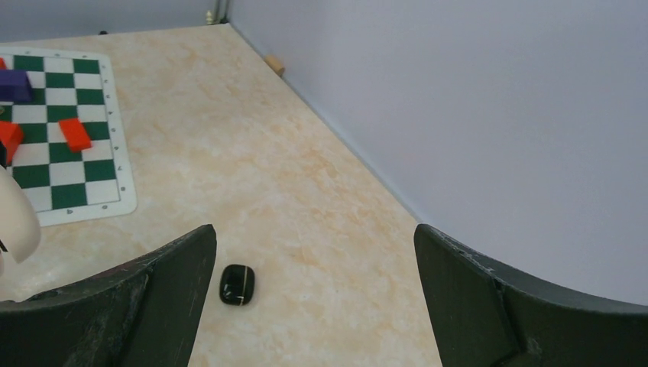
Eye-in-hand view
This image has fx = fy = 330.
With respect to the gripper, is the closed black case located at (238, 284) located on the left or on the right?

Left.

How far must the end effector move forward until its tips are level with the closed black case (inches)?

3.8 inches.

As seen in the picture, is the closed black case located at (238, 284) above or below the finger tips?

Below.

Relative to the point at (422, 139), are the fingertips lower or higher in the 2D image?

Lower.

